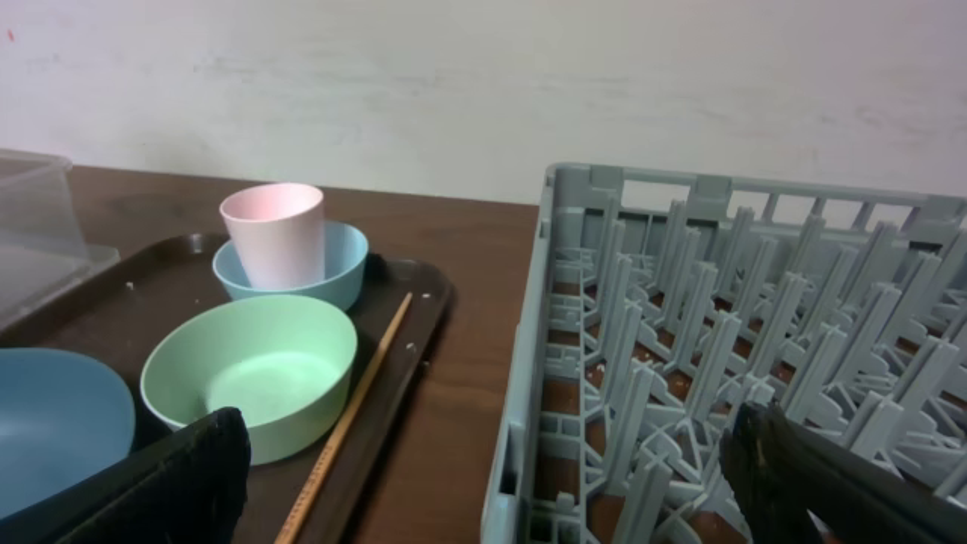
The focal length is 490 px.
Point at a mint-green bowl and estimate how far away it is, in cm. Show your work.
Pixel: (257, 357)
Edge pixels: (172, 332), (343, 405)
Size in pixels = √((343 - 172)² + (405 - 332)²) = 186 px
Physical size ≈ 11.7 cm
Distance = focal length × physical size / size in pixels = 490 × 11.7 / 186 = 30.8 cm
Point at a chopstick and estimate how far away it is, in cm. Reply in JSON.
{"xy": [324, 463], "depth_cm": 27.3}
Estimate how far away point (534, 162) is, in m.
0.584
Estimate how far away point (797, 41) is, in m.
0.479
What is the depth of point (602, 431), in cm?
29.4
